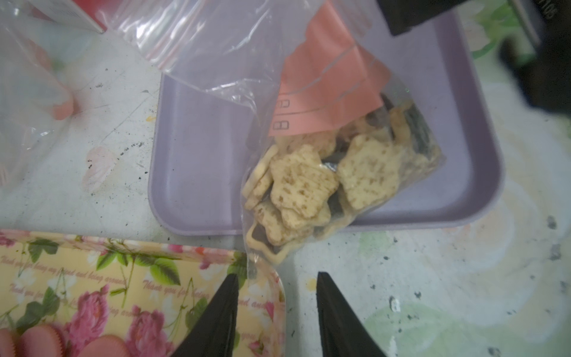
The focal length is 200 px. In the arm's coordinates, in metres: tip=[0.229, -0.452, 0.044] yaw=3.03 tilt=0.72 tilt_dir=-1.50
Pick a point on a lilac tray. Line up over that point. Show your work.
Lilac tray: at (201, 153)
Where the gripper would land: (288, 269)
Offset right in the image ≈ -0.068 m
Offset up in the image ≈ 0.077 m
Image right, in the arm's axes = (cos(yaw), sin(yaw)) = (cos(3.03), sin(3.03)) = (-0.994, 0.111)
Image up, in the arm's axes = (-sin(yaw), cos(yaw)) = (-0.111, -0.994)
Move = offset right × image right + offset up × image up = -0.068 × (-0.994, 0.111) + 0.077 × (-0.111, -0.994) = (0.059, -0.084) m
New position = tip + move = (0.229, -0.452) + (0.059, -0.084) = (0.288, -0.536) m
Distance to move = √(0.059² + (-0.084)²) = 0.103 m
Lined up to begin with (within 0.02 m)? 0.103 ≥ 0.02, so no
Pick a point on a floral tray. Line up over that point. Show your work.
Floral tray: at (92, 285)
Where the gripper would land: (288, 269)
Offset right in the image ≈ -0.144 m
Offset up in the image ≈ -0.014 m
Image right, in the arm's axes = (cos(yaw), sin(yaw)) = (cos(3.03), sin(3.03)) = (-0.994, 0.111)
Image up, in the arm's axes = (-sin(yaw), cos(yaw)) = (-0.111, -0.994)
Move = offset right × image right + offset up × image up = -0.144 × (-0.994, 0.111) + (-0.014) × (-0.111, -0.994) = (0.145, -0.002) m
New position = tip + move = (0.229, -0.452) + (0.145, -0.002) = (0.374, -0.454) m
Distance to move = √(0.145² + (-0.002)²) = 0.145 m
Lined up to begin with (within 0.02 m)? 0.145 ≥ 0.02, so no
